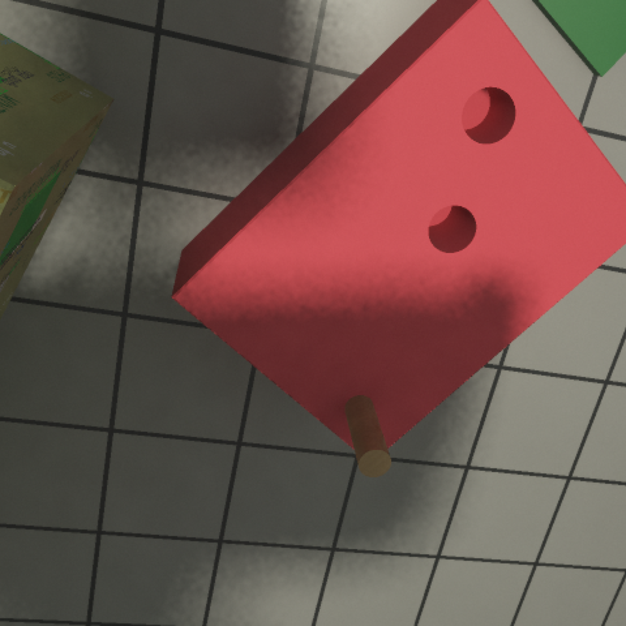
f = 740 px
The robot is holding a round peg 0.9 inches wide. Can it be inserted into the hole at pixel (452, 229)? no
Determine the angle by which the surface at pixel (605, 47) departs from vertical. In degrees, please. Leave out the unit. 90
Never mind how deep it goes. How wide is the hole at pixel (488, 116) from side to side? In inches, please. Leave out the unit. 0.5
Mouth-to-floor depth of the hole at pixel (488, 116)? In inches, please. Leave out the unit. 0.8
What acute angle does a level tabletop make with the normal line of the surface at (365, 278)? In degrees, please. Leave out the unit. 90
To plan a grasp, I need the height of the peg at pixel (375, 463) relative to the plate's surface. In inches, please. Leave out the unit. 1.0
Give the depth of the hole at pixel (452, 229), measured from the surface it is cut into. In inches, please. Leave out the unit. 0.9
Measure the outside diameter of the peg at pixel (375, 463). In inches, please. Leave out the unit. 0.3
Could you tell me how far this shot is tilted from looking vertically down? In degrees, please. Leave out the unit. 24
